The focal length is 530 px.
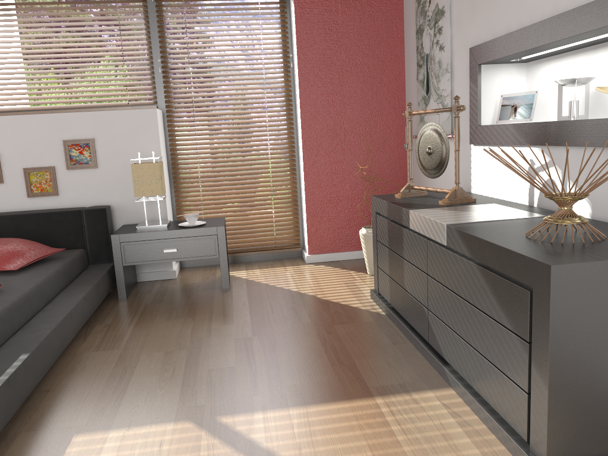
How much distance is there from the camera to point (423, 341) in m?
2.29

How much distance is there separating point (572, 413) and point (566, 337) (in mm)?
217

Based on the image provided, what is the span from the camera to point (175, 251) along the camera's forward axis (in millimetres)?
3317

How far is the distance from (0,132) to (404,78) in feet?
9.24

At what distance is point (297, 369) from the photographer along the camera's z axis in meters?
2.20

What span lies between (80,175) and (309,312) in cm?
190

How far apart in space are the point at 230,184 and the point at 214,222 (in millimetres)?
579

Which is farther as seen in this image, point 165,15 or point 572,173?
point 165,15

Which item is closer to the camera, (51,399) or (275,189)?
(51,399)

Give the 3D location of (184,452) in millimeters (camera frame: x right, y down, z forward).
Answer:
(-375, 708, 1658)

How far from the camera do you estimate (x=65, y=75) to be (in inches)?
147

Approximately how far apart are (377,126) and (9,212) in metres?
2.61

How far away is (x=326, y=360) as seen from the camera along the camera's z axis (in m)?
2.27

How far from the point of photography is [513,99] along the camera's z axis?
8.74 ft

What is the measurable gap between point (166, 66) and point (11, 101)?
113 centimetres

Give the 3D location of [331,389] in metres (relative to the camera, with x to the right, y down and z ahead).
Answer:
(0.10, 0.62, 2.01)

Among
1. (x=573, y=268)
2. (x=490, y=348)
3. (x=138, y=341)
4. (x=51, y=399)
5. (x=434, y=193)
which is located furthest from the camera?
(x=434, y=193)

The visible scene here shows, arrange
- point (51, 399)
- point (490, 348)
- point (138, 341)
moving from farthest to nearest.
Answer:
point (138, 341) > point (51, 399) > point (490, 348)

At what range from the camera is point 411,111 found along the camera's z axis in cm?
274

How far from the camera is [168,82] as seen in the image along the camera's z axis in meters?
3.84

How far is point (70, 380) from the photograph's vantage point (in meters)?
2.22

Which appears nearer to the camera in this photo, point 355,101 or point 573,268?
point 573,268

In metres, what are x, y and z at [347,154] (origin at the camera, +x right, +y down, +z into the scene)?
(0.32, -0.55, 3.93)
